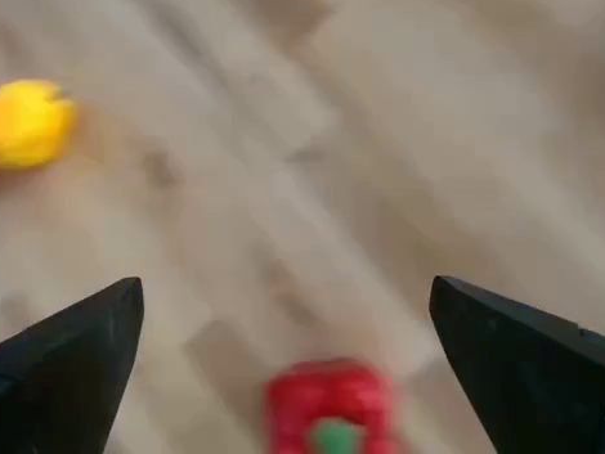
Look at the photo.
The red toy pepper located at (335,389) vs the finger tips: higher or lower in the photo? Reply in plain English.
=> In the photo, the red toy pepper located at (335,389) appears lower than the finger tips.
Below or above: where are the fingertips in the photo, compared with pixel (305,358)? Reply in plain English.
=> In the photo, the fingertips are above pixel (305,358).
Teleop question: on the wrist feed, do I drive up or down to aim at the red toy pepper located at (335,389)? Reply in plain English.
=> Camera frame says down.
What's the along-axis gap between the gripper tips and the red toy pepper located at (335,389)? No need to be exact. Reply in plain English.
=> That'd be 6 cm.
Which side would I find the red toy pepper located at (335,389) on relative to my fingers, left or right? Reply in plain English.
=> For the red toy pepper located at (335,389), it's right.
